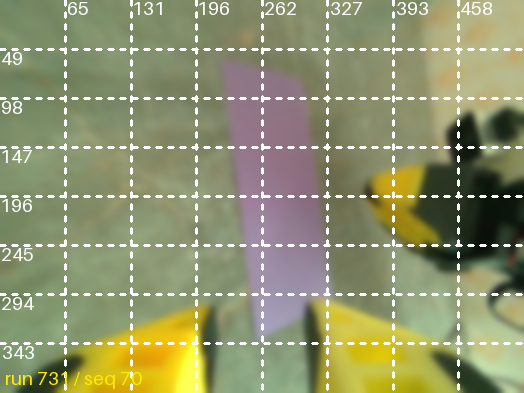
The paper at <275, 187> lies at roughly 0.25 m from the camera.
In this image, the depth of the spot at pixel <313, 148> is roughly 0.30 m.
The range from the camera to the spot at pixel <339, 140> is 0.34 m.
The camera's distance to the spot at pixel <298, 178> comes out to 0.28 m.
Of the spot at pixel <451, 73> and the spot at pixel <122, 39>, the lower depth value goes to the spot at pixel <122, 39>.
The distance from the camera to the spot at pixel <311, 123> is 0.30 m.
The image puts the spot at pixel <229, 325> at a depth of 0.20 m.
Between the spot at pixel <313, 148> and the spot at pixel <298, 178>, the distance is 0.04 m.
